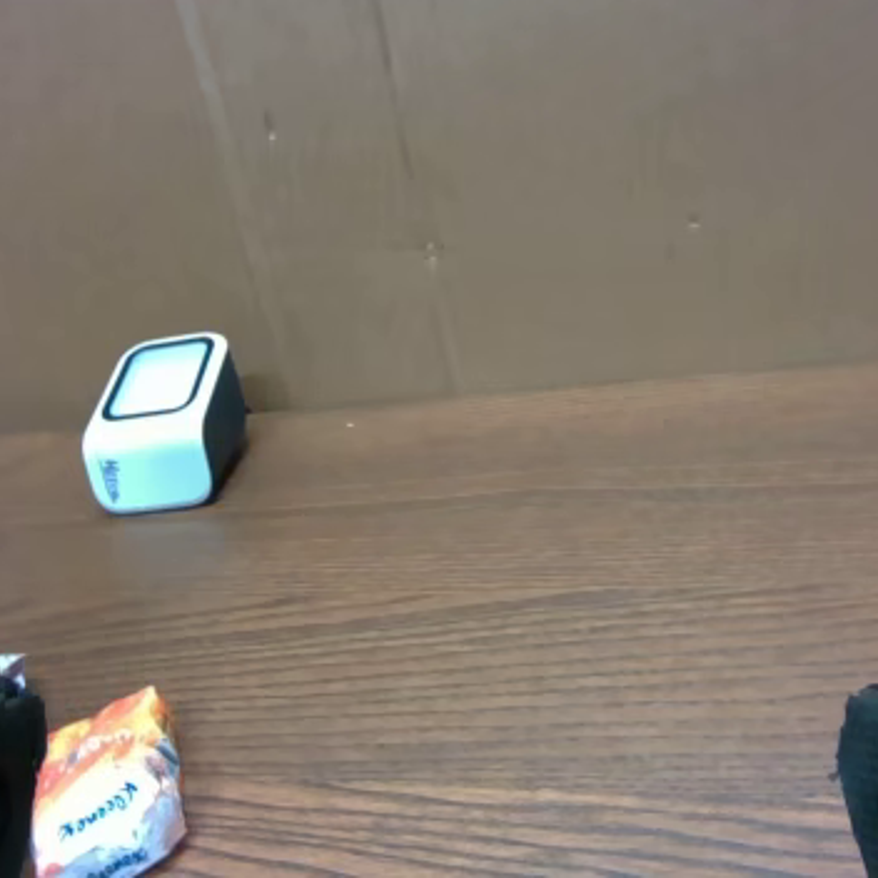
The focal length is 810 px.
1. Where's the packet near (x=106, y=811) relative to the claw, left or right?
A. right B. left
B
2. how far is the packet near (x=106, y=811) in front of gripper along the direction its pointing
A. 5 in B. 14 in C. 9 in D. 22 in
A
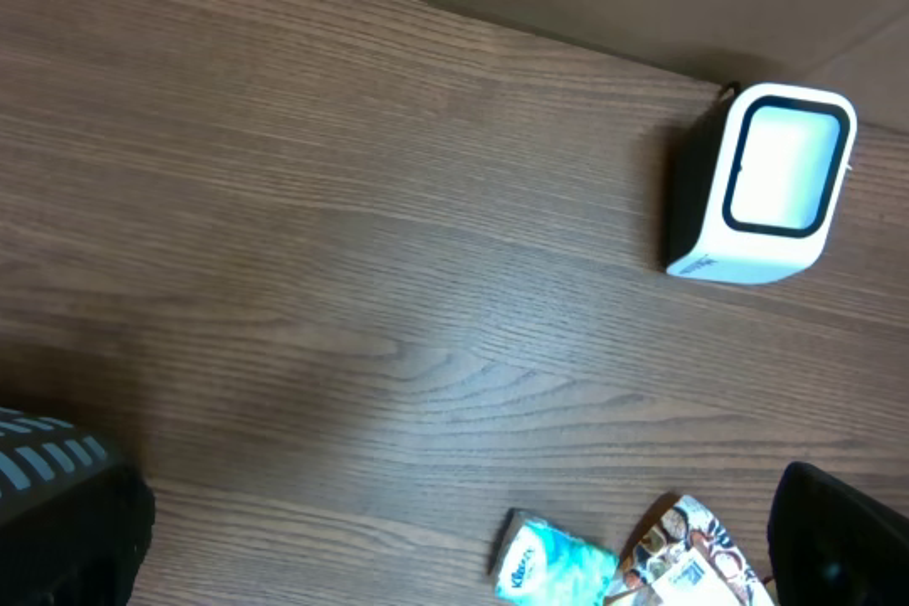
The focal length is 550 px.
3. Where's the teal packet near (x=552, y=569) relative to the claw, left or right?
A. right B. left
A
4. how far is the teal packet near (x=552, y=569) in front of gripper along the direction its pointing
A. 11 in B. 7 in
B
